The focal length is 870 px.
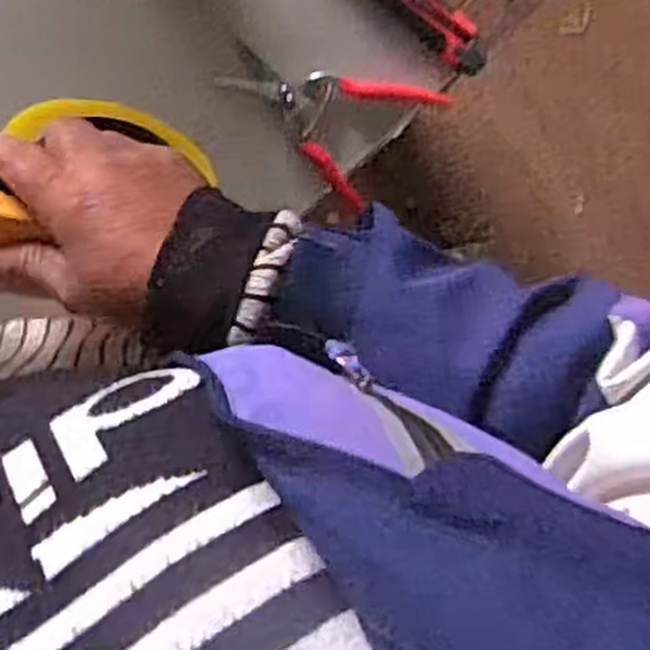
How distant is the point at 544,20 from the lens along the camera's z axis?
58.60 inches

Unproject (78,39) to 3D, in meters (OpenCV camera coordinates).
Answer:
(-0.201, -0.233, 0.664)

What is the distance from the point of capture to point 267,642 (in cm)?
21.0

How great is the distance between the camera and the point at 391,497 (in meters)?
0.20

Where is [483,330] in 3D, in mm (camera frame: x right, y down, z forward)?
(64, -1, 378)

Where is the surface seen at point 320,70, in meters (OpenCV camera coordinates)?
(-0.003, -0.201, 0.661)

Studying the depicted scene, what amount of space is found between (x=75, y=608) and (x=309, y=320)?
175mm

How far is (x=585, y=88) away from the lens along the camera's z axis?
1526 millimetres

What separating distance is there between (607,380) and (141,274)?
7.78 inches

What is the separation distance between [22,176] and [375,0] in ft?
1.21

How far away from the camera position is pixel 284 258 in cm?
38.2

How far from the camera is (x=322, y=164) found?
26.59 inches

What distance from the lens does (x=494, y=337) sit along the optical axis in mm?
377

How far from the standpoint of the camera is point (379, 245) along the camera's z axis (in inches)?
15.49

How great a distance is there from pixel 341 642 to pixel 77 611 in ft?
0.21

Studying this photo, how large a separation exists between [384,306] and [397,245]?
0.03 meters

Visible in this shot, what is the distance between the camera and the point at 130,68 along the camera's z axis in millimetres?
675

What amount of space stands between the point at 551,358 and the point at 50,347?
0.27m
